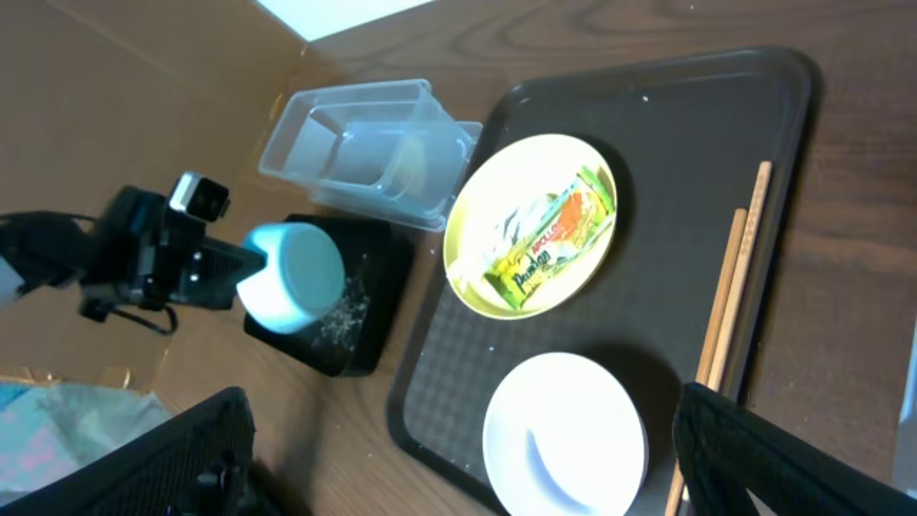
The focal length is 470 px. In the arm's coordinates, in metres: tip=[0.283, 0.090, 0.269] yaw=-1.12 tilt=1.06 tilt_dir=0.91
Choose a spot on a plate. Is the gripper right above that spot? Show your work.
Plate: at (565, 436)
Spot straight below the gripper: (733, 470)
Error right in the image ≈ -0.108 m
Error up in the image ≈ 0.027 m
Image right, in the arm's axes = (cos(yaw), sin(yaw)) = (cos(-1.12), sin(-1.12)) = (0.436, -0.900)
Image up, in the arm's axes = (-sin(yaw), cos(yaw)) = (0.900, 0.436)
Move = error right × image right + error up × image up = -0.108 × (0.436, -0.900) + 0.027 × (0.900, 0.436) = (-0.023, 0.109) m
Goal = tip + move = (0.283, 0.090) + (-0.023, 0.109) = (0.260, 0.199) m
Length of the move = √((-0.023)² + 0.109²) = 0.111 m
Lined up (within 0.02 m)? 0.111 ≥ 0.02, so no
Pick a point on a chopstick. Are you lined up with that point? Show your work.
Chopstick: at (747, 220)
Spot straight below the gripper: (733, 470)
Error right in the image ≈ 0.048 m
Error up in the image ≈ 0.159 m
Image right, in the arm's axes = (cos(yaw), sin(yaw)) = (cos(-1.12), sin(-1.12)) = (0.436, -0.900)
Image up, in the arm's axes = (-sin(yaw), cos(yaw)) = (0.900, 0.436)
Move = error right × image right + error up × image up = 0.048 × (0.436, -0.900) + 0.159 × (0.900, 0.436) = (0.164, 0.026) m
Goal = tip + move = (0.283, 0.090) + (0.164, 0.026) = (0.447, 0.116) m
Length of the move = √(0.164² + 0.026²) = 0.166 m
Lined up (within 0.02 m)? 0.166 ≥ 0.02, so no
